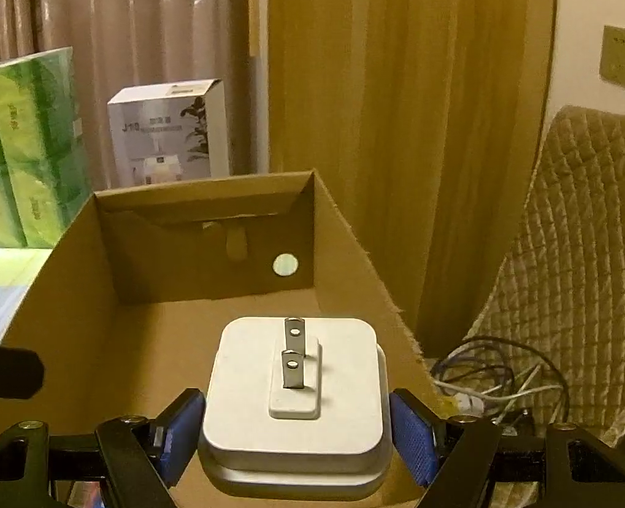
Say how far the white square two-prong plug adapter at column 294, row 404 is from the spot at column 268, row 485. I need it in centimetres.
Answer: 2.4 cm
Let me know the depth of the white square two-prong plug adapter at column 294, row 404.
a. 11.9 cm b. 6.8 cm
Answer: a
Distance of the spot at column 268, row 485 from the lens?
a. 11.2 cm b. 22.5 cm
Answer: a
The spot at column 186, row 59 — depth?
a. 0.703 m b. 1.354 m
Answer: b
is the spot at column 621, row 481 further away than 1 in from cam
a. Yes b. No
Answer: a
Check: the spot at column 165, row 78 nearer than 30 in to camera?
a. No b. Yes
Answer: a
